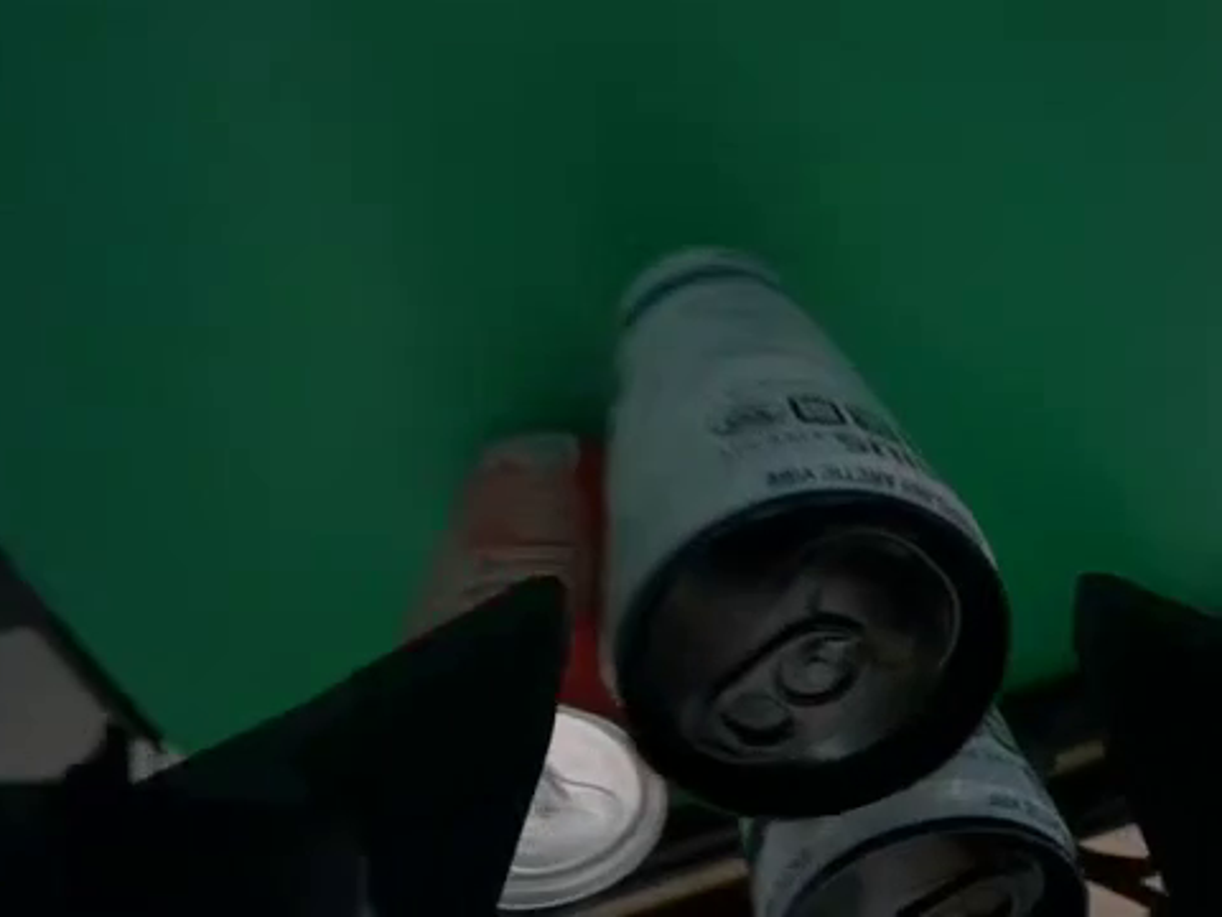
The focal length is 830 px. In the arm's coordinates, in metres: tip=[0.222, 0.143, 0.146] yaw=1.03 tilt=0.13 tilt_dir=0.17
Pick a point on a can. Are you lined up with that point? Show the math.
Can: at (805, 645)
Spot straight below the gripper: (807, 603)
Gap right in the image ≈ -0.001 m
Gap up in the image ≈ -0.004 m
Image right, in the arm's axes = (cos(yaw), sin(yaw)) = (cos(1.03), sin(1.03)) = (0.515, 0.857)
Image up, in the arm's axes = (-sin(yaw), cos(yaw)) = (-0.857, 0.515)
Move = gap right × image right + gap up × image up = -0.001 × (0.515, 0.857) + (-0.004) × (-0.857, 0.515) = (0.003, -0.003) m
New position = tip + move = (0.222, 0.143) + (0.003, -0.003) = (0.225, 0.140) m
Length of the move = √(0.003² + (-0.003)²) = 0.004 m
Lined up (within 0.02 m)? 0.004 < 0.02, so yes
